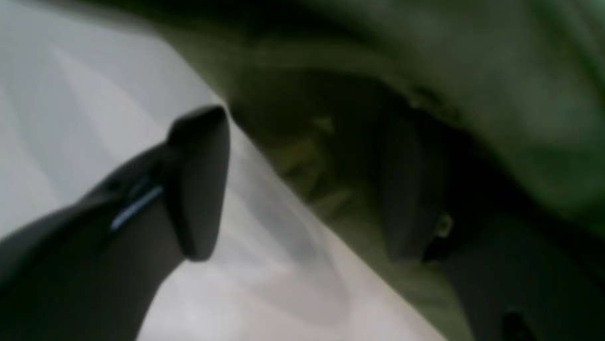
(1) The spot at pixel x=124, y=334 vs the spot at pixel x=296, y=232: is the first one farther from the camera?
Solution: no
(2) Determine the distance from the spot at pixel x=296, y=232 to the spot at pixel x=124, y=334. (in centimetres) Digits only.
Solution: 5.7
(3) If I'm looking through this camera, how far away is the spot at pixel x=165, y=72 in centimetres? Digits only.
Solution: 11.4
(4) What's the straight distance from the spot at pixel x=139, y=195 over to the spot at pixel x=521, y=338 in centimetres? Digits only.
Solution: 8.0
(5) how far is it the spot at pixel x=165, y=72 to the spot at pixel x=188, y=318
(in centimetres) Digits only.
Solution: 8.4
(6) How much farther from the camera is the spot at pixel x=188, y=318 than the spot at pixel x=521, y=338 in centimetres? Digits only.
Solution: 6.2
